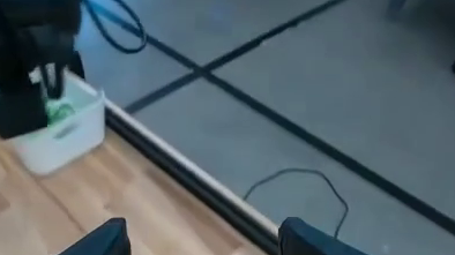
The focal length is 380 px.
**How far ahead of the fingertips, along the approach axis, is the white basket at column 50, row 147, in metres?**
That'd be 0.377 m.

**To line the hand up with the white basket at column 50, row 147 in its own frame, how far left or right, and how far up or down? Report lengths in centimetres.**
Move 17.4 cm to the left and 8.3 cm down.

